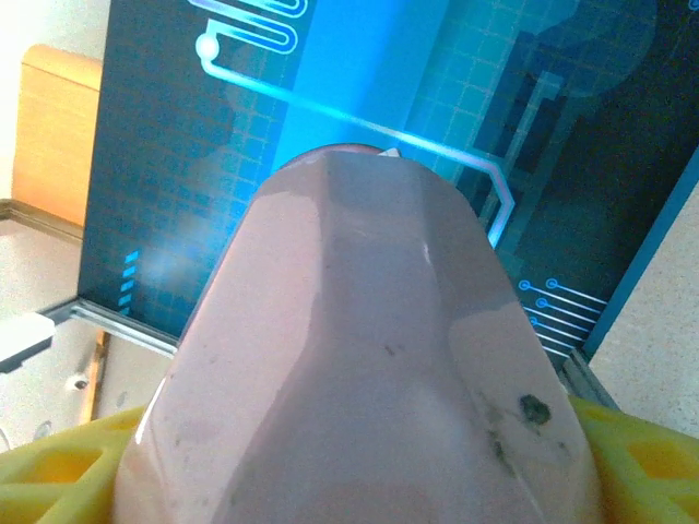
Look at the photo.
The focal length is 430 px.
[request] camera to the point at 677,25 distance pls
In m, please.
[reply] 0.585 m
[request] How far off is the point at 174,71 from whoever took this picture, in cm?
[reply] 71.7 cm
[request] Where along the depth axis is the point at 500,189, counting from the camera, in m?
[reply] 0.679 m
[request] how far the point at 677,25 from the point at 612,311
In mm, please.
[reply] 417 mm
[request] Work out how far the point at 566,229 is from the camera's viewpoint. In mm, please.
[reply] 680 mm
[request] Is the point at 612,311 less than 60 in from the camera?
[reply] Yes
